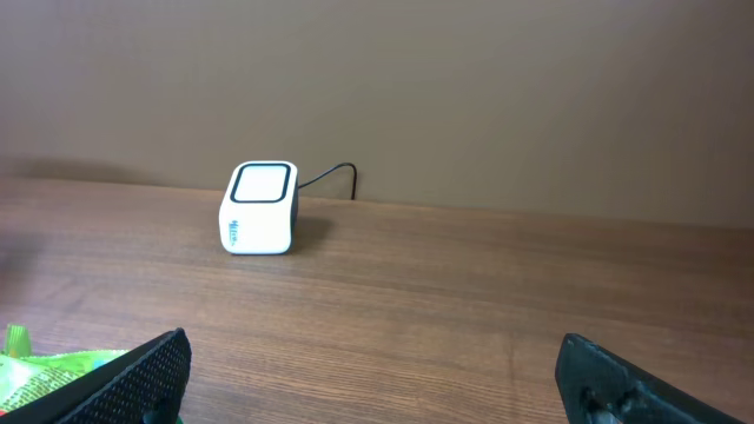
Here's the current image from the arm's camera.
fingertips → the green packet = 30.2 centimetres
